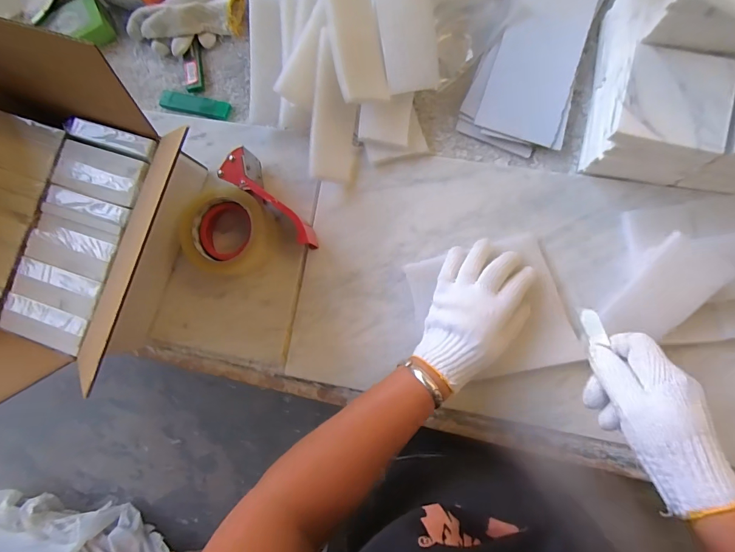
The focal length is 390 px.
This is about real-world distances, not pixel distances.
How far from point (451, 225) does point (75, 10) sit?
59.1 cm

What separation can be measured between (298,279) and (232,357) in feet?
0.444

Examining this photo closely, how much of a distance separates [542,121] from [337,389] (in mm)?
421

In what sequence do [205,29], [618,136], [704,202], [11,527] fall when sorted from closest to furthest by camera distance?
[618,136] < [704,202] < [205,29] < [11,527]

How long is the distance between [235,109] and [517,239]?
1.346 feet

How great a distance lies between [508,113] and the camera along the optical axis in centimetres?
48.3

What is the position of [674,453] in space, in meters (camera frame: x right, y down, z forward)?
(0.233, 0.135, 0.300)

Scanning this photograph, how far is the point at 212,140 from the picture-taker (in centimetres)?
52.1

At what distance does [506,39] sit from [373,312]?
38.7 centimetres

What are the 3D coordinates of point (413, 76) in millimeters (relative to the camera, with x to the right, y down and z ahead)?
(56, -242, 466)

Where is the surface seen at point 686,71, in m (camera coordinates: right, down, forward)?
(0.317, -0.203, 0.387)

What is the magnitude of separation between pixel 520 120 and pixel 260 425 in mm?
1211

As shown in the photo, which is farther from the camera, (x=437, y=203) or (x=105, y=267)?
(x=437, y=203)

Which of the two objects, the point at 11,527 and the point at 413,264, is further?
the point at 11,527

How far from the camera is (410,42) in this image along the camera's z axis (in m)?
0.464

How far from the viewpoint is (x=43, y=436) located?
1.211m

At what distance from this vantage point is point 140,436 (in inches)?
49.28

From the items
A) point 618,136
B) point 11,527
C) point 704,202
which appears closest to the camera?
point 618,136

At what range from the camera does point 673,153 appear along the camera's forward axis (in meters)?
0.395

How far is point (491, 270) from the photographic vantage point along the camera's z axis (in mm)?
427

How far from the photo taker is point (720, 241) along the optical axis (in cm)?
43.1

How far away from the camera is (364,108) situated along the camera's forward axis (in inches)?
18.58
